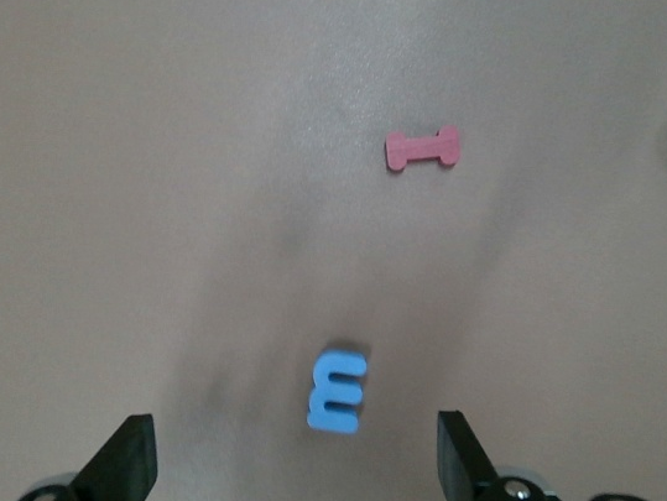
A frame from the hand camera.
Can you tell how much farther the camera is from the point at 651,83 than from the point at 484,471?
10.0 cm.
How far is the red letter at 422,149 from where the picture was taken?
21.1 cm.
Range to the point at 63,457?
23.2 cm.
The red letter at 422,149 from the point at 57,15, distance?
17.6 cm.
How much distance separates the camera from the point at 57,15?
21.4 cm.
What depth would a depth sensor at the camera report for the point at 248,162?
22.0 cm.
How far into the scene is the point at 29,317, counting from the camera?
22.6 cm.
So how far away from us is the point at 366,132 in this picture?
21.8 cm.
